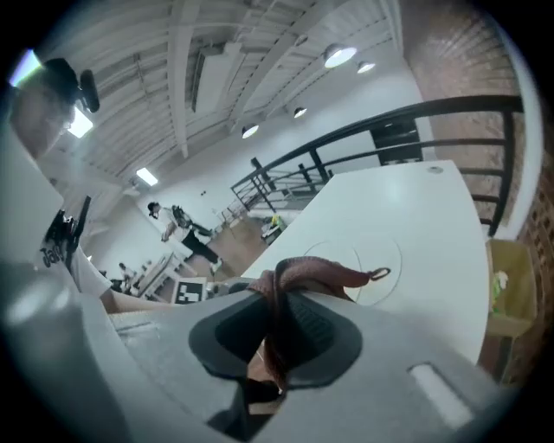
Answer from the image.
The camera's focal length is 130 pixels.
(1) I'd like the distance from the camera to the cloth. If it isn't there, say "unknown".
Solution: 10.1 cm.
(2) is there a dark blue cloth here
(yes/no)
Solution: No.
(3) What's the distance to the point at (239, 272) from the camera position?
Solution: 189.9 cm.
